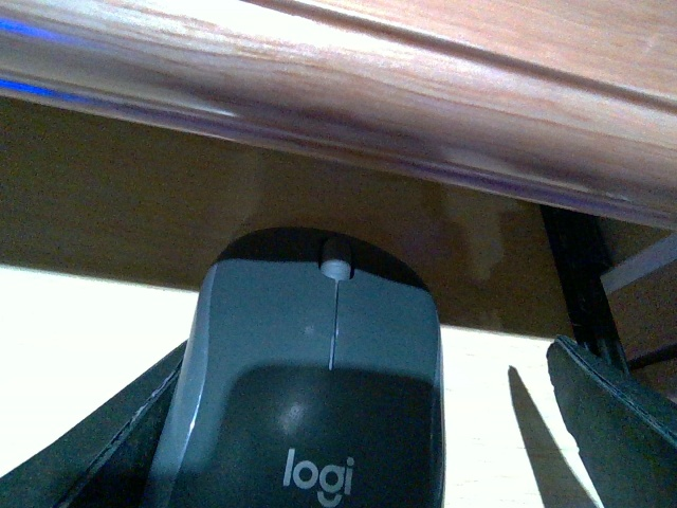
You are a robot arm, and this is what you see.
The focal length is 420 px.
Question: Say the depth of the spot at pixel x=129, y=351. In inches, please. A rough figure will do.
Answer: 4 inches

Question: Pick the nearer of the spot at pixel x=487, y=301 and the spot at pixel x=294, y=455.
Answer: the spot at pixel x=294, y=455

Question: Kindly provide the distance between the spot at pixel x=129, y=351 and the mouse at pixel x=311, y=393. In inches, please. A rough figure will do.
Answer: 2 inches

Question: Based on this photo, what's the distance between the spot at pixel x=294, y=455 and the spot at pixel x=619, y=210 (inches)? A rough figure will do.
Answer: 3 inches

Question: Depth reading at the mouse at pixel x=311, y=393 (inches)? A rough figure will do.
Answer: 3 inches

